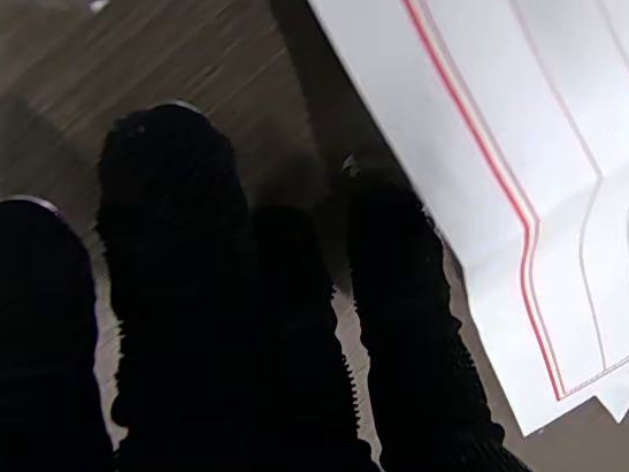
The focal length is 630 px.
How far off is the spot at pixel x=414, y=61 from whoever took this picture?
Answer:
I'd estimate 12.7 centimeters.
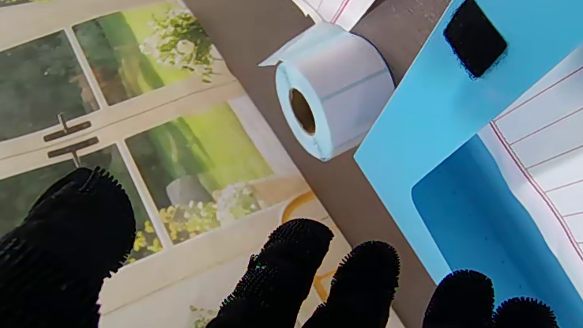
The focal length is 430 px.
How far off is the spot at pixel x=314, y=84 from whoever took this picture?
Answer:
I'd estimate 31.5 centimeters.
